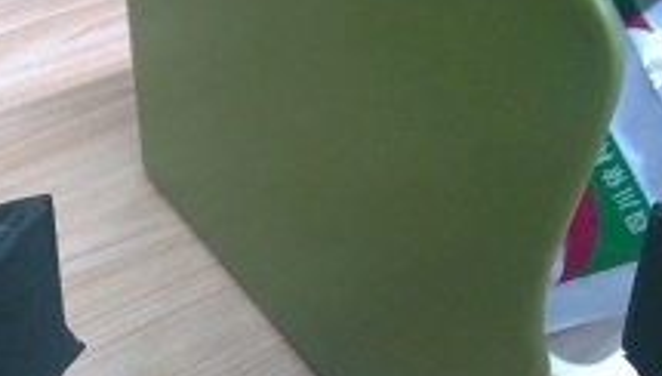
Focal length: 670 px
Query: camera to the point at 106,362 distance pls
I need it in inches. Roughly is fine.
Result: About 7 inches.
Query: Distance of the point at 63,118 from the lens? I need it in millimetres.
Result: About 247 millimetres.
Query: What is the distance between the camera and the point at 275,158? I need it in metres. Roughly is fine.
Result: About 0.16 metres.
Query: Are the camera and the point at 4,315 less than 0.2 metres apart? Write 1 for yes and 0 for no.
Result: 1
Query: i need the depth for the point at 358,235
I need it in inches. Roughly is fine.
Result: About 5 inches.
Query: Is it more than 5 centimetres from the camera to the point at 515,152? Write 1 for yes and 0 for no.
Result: 1
